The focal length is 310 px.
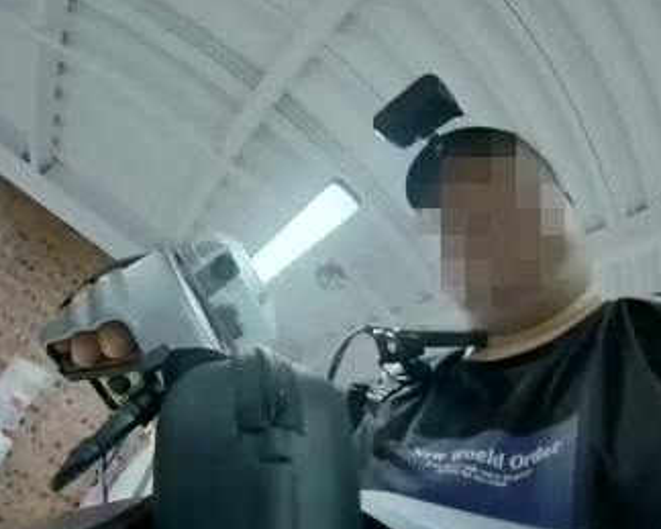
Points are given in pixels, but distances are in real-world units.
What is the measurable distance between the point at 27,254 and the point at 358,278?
264.8cm

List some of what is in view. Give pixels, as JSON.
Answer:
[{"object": "case", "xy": [256, 470]}]

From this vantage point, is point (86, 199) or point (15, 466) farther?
point (86, 199)

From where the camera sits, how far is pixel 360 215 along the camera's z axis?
211.1 centimetres

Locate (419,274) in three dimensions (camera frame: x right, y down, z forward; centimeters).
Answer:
(64.7, 6.3, 231.9)

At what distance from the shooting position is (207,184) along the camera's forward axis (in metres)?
1.957

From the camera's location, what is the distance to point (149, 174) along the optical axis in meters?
2.172

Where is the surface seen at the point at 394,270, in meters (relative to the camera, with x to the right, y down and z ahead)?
(0.470, 0.039, 2.336)

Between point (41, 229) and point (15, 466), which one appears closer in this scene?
point (15, 466)

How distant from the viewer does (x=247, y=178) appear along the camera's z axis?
203.7cm

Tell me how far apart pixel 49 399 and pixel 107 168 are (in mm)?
1925

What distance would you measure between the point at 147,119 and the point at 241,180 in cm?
79.7

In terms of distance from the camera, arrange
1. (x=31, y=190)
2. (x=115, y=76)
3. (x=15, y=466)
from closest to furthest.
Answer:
(x=15, y=466)
(x=115, y=76)
(x=31, y=190)

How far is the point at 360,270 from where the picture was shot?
240.7cm

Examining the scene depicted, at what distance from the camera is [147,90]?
174.4cm

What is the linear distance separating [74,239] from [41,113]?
42.91 inches

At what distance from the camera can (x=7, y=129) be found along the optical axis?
6.345ft

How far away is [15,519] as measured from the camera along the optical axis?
0.811 metres
